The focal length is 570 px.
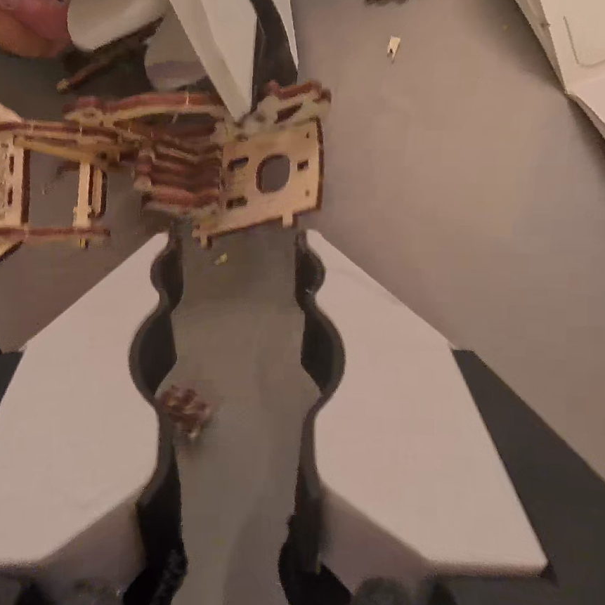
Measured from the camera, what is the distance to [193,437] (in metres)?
0.191

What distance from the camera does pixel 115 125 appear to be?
0.171 m

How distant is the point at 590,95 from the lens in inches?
7.46

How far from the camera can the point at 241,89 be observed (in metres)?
0.152

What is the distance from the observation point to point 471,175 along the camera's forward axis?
19.7 cm

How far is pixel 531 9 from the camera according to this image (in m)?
0.198

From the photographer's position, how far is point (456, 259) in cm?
19.0
